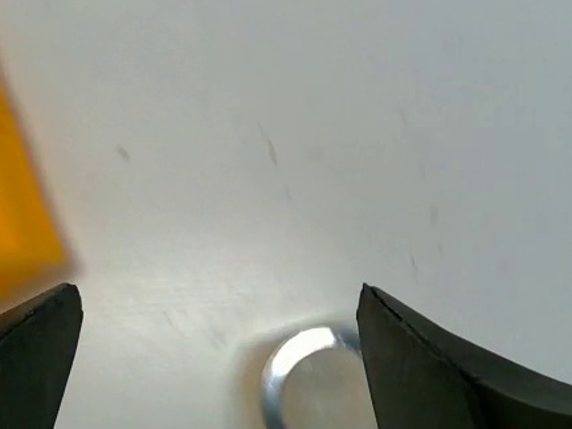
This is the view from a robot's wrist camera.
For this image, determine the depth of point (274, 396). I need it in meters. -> 0.335 meters
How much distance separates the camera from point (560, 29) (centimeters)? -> 44.2 centimeters
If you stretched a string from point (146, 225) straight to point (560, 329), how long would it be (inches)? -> 11.6 inches
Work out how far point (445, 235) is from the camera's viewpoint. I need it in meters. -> 0.380 meters
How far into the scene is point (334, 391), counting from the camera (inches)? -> 13.3 inches
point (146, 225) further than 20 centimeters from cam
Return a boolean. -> true
